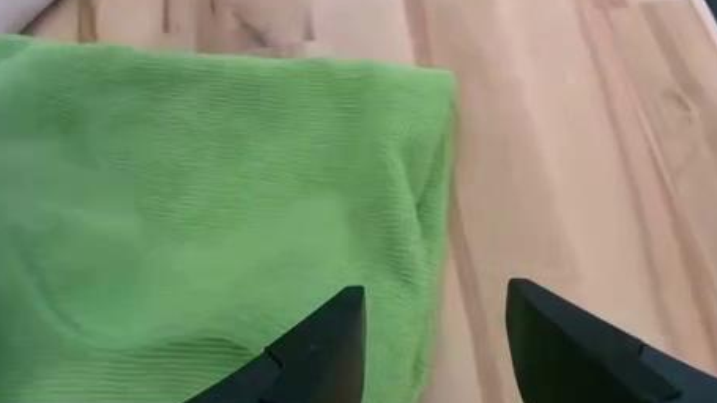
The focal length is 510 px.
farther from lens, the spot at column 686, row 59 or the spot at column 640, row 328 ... The spot at column 686, row 59
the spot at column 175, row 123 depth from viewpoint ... 224 millimetres
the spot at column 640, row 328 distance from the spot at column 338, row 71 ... 154 millimetres
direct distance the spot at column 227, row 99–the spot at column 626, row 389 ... 197 millimetres
